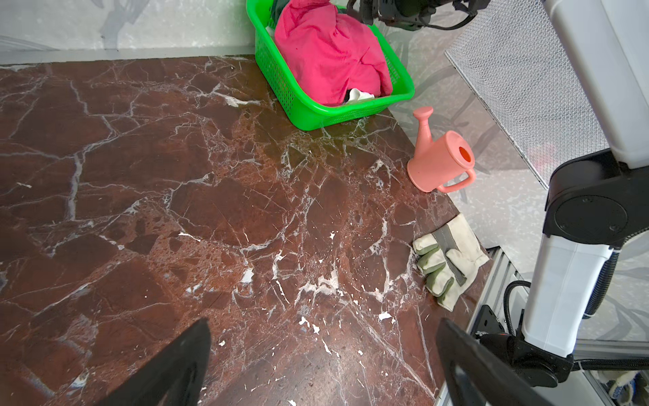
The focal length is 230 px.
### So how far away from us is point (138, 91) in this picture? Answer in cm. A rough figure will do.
approximately 34 cm

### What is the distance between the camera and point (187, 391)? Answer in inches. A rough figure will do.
approximately 3 in

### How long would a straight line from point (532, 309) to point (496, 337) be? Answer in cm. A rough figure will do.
approximately 13 cm

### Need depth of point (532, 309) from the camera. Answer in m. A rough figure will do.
approximately 0.34 m

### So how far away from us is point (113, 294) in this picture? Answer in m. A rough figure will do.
approximately 0.25 m

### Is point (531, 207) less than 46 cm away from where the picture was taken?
nope

